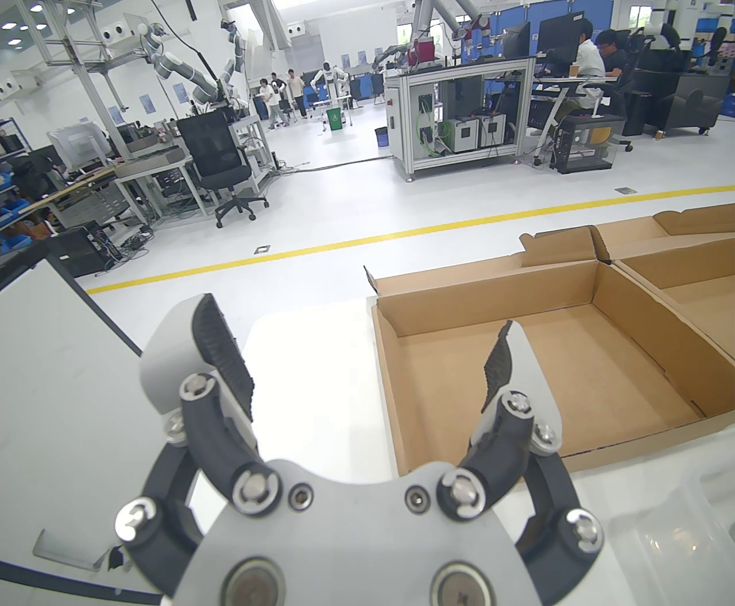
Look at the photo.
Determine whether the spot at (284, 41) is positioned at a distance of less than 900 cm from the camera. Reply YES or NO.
YES.
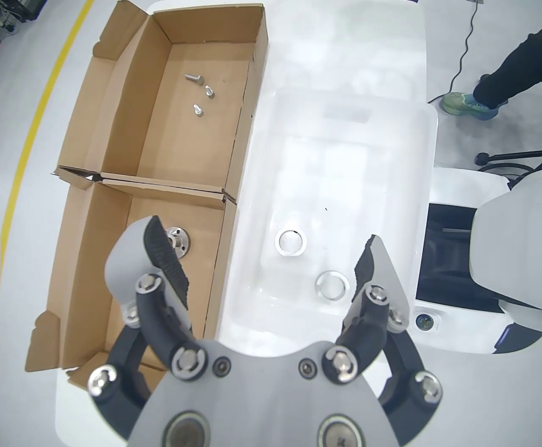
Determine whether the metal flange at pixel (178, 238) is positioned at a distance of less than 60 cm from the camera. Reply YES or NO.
YES.
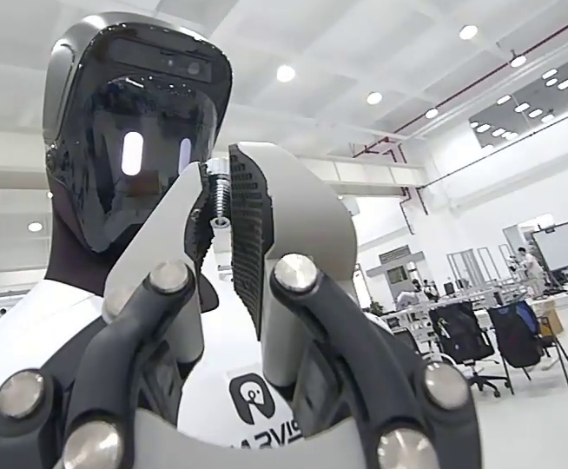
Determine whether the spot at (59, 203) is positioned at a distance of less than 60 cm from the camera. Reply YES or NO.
YES.
